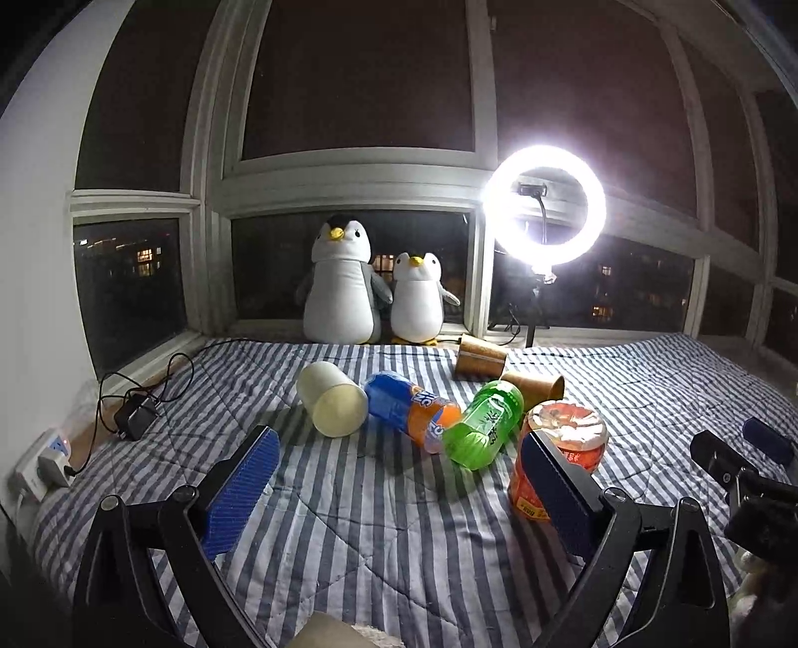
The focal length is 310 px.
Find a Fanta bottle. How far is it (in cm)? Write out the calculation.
Location: (405, 405)
Edges: (396, 428), (420, 386)
Apparent size = sqrt((420 - 396)^2 + (428 - 386)^2) = 48 px
Actual size: about 5.8 cm
Depth = focal length * actual size / apparent size = 310 * 5.8 / 48 = 37.5 cm
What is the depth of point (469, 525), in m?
0.241
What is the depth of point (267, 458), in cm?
9.9
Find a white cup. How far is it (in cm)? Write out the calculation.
Location: (336, 405)
Edges: (307, 411), (357, 384)
Apparent size = sqrt((357 - 307)^2 + (411 - 384)^2) = 57 px
Actual size: about 7.0 cm
Depth = focal length * actual size / apparent size = 310 * 7.0 / 57 = 38.1 cm
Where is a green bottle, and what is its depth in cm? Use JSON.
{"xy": [472, 441], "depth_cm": 30.3}
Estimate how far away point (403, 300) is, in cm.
67.5
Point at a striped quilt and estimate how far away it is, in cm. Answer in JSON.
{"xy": [369, 530], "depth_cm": 23.7}
